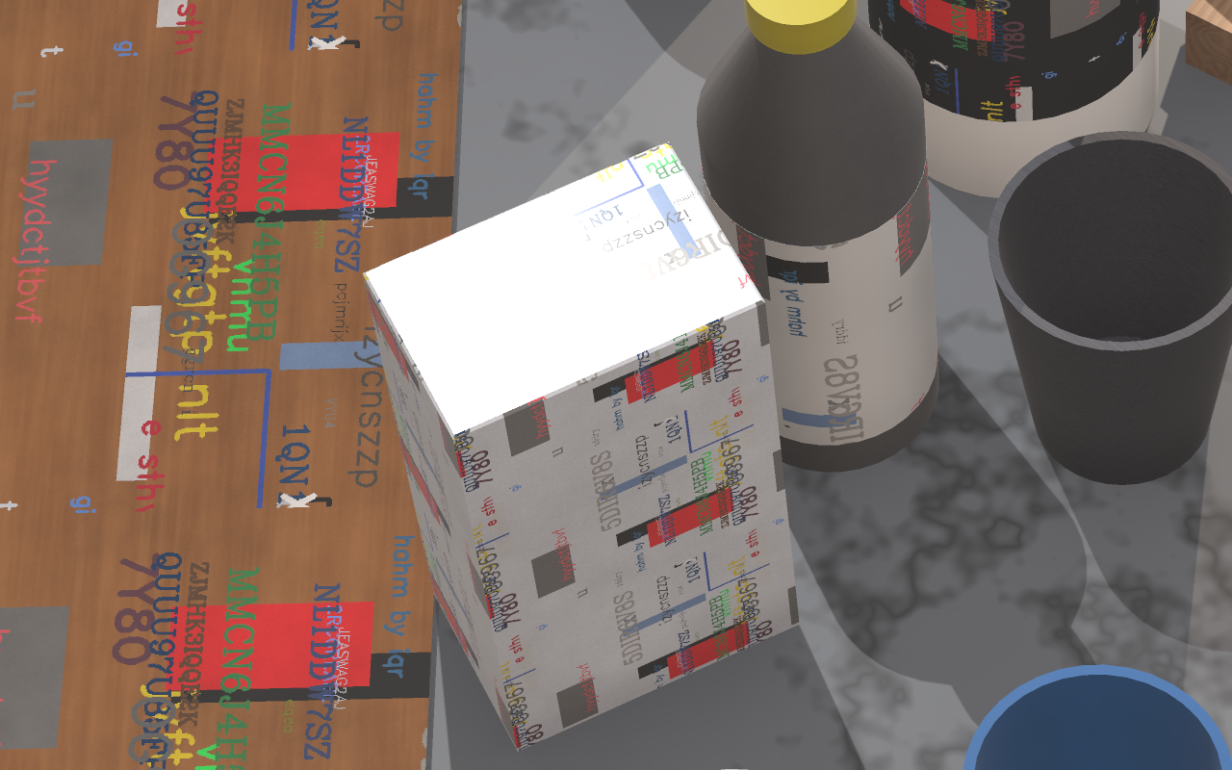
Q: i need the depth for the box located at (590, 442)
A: 134 centimeters
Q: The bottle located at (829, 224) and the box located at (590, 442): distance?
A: 10 centimeters
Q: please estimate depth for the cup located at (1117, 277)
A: 149 centimeters
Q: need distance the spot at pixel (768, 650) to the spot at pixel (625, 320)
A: 17 centimeters
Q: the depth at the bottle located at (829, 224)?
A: 139 centimeters
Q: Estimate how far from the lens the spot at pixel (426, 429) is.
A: 135 centimeters
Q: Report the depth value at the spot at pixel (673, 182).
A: 135 centimeters
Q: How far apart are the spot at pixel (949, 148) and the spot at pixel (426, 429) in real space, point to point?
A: 25 centimeters
